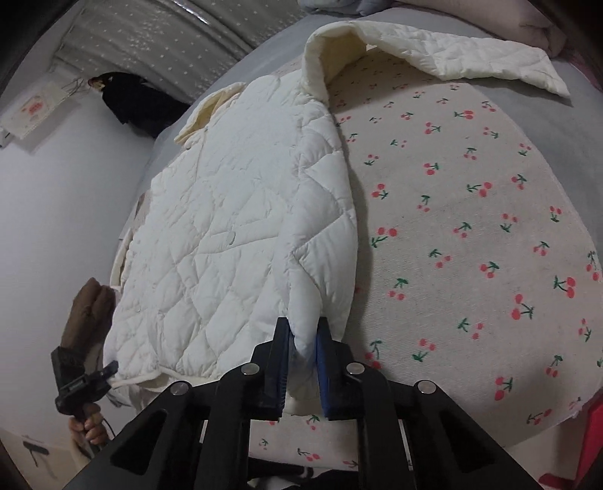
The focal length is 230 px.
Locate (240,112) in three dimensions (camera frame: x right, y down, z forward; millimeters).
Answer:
(-106, -264, 333)

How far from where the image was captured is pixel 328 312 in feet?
0.402

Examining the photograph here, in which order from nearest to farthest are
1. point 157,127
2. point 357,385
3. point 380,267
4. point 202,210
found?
1. point 357,385
2. point 380,267
3. point 202,210
4. point 157,127

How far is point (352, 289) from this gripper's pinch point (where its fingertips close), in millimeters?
36

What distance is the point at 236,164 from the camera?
25.5 cm

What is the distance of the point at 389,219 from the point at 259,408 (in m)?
0.128

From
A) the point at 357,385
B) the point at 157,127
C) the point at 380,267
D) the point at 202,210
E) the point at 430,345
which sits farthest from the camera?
the point at 157,127

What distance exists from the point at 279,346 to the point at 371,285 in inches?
2.74

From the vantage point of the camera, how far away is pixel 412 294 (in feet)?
0.389

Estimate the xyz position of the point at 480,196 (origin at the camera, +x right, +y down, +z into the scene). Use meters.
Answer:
(0.109, -0.041, 0.106)

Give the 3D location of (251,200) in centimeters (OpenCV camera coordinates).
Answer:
(-4.7, -5.9, 20.9)

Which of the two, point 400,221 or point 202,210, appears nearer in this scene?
point 400,221

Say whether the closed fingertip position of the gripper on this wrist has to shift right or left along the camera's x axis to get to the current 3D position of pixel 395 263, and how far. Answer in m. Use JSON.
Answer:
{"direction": "right", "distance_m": 0.054}

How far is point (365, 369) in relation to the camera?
0.076 m

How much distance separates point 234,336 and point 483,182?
0.205 metres

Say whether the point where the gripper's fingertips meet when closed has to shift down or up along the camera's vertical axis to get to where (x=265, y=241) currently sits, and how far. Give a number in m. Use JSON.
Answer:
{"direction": "up", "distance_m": 0.054}

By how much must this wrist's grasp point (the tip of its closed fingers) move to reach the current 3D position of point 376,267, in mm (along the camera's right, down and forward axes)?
(44, -34, 7)

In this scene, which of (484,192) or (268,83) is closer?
(484,192)

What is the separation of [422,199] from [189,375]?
0.775 feet

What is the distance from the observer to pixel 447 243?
0.114 metres

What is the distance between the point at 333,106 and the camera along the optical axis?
0.703 ft

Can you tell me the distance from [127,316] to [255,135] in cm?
33.5

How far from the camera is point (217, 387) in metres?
0.067

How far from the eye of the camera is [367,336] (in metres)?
0.127

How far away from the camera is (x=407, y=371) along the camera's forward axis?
10.6cm

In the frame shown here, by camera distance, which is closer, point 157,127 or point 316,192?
point 316,192

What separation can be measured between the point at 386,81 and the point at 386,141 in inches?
4.01
